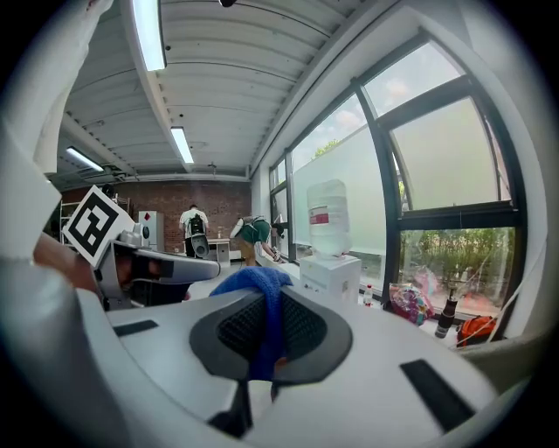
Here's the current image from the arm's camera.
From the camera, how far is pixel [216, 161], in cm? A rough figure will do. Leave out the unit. 316
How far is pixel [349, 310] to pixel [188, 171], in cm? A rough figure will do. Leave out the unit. 428
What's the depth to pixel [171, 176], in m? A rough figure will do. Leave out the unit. 2.90
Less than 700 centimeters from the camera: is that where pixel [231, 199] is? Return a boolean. true
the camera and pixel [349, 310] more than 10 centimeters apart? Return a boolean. false
